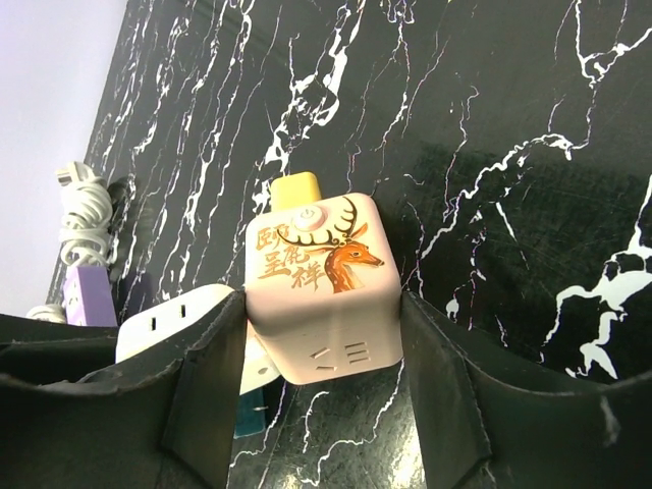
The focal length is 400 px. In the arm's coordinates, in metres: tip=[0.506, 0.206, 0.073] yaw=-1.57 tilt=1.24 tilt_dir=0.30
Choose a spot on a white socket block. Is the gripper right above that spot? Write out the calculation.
White socket block: pixel (322, 285)
Spot straight below the gripper: (325, 300)
Offset right in the picture ≈ 0.007 m
Offset up in the picture ≈ 0.004 m
Picture right, in the arm's axes = (cos(yaw), sin(yaw)) = (cos(-1.57), sin(-1.57)) = (0.001, -1.000)
Picture up, in the arm's axes = (-sin(yaw), cos(yaw)) = (1.000, 0.001)
Move = offset right * picture right + offset up * picture up = 0.007 * (0.001, -1.000) + 0.004 * (1.000, 0.001) = (0.004, -0.007) m
Goal = tip + move = (0.506, 0.206) + (0.004, -0.007) = (0.510, 0.199) m
Distance to move = sqrt(0.004^2 + (-0.007)^2) = 0.008 m
Lined up (within 0.02 m)? 0.008 < 0.02, so yes
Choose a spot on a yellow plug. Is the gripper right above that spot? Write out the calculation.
Yellow plug: pixel (292, 191)
Spot straight below the gripper: (325, 300)
Offset right in the picture ≈ -0.036 m
Offset up in the picture ≈ 0.060 m
Picture right, in the arm's axes = (cos(yaw), sin(yaw)) = (cos(-1.57), sin(-1.57)) = (0.001, -1.000)
Picture up, in the arm's axes = (-sin(yaw), cos(yaw)) = (1.000, 0.001)
Move = offset right * picture right + offset up * picture up = -0.036 * (0.001, -1.000) + 0.060 * (1.000, 0.001) = (0.060, 0.036) m
Goal = tip + move = (0.506, 0.206) + (0.060, 0.036) = (0.566, 0.242) m
Distance to move = sqrt(0.060^2 + 0.036^2) = 0.070 m
Lined up (within 0.02 m)? 0.070 >= 0.02, so no
